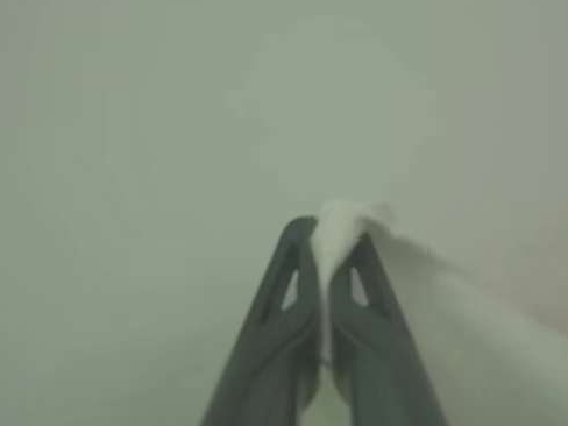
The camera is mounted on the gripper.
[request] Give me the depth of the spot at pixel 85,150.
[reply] 0.180 m
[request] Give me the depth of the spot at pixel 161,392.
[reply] 0.214 m
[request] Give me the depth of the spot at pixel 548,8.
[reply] 0.169 m
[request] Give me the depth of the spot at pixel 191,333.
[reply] 0.204 m
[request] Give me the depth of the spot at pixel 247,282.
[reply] 0.193 m
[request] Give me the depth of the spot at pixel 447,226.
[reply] 0.188 m
